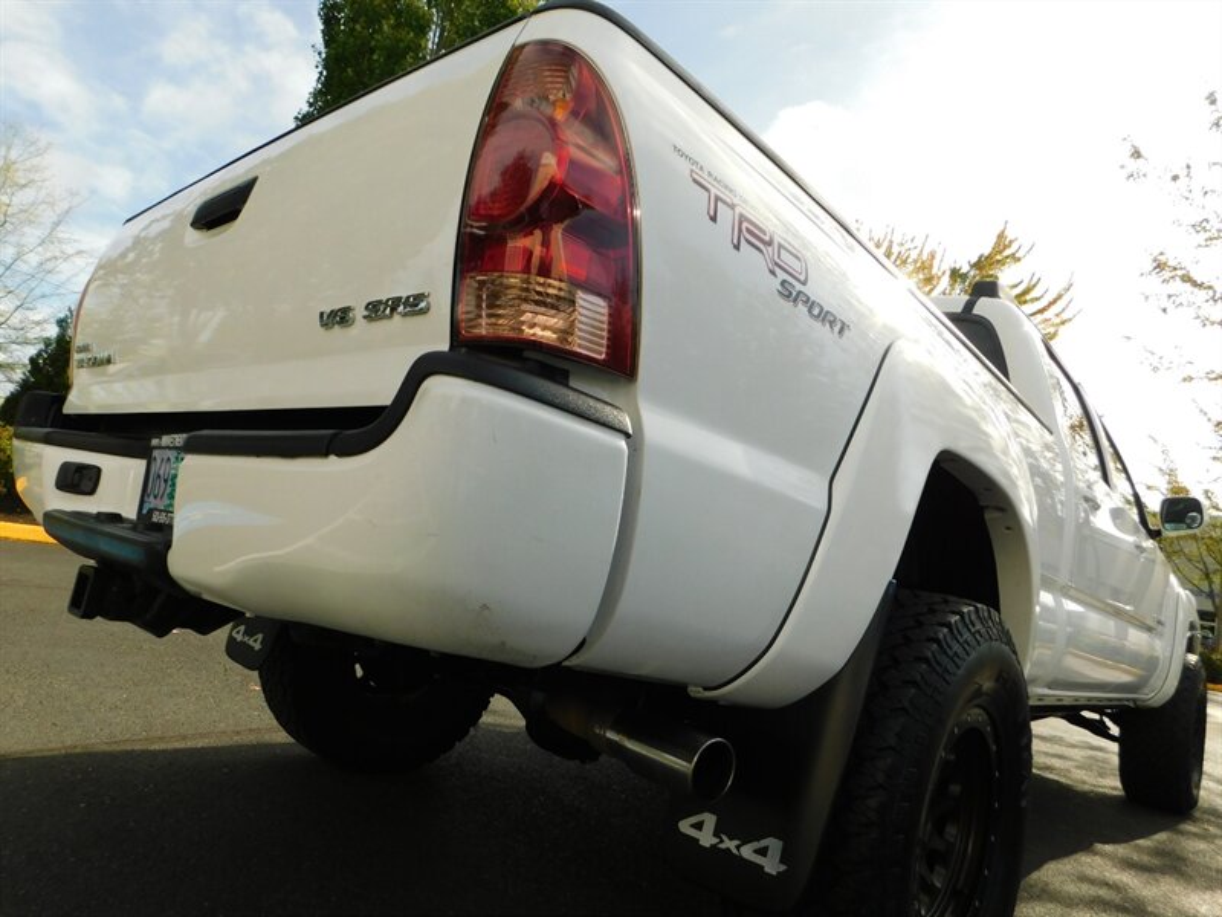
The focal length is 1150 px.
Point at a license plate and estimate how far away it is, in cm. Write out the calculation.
Position in the image: (161, 480)
Edge pixels: (153, 521), (170, 436)
Span in pixels = √((170 - 153)² + (521 - 436)²) = 87 px
True span ≈ 14.5 cm
Distance from the camera = focal length · true span / span in pixels = 1150 · 14.5 / 87 = 191.7 cm
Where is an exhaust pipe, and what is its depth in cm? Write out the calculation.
Position in the image: (653, 746)
Edge pixels: (546, 705), (733, 777)
Span in pixels = √((733 - 546)² + (777 - 705)²) = 200 px
True span ≈ 29.2 cm
Distance from the camera = focal length · true span / span in pixels = 1150 · 29.2 / 200 = 167.9 cm
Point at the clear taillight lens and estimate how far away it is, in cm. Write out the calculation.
Position in the image: (552, 216)
Edge pixels: (546, 42), (555, 350)
Span in pixels = √((555 - 546)² + (350 - 42)²) = 308 px
True span ≈ 39.9 cm
Distance from the camera = focal length · true span / span in pixels = 1150 · 39.9 / 308 = 149.0 cm
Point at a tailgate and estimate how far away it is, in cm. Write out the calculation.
Position in the image: (295, 262)
Edge pixels: (66, 411), (518, 29)
Span in pixels = √((518 - 66)² + (411 - 29)²) = 592 px
True span ≈ 92.3 cm
Distance from the camera = focal length · true span / span in pixels = 1150 · 92.3 / 592 = 179.3 cm
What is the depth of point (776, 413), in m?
1.664
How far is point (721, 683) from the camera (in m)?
1.672
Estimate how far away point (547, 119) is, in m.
1.508
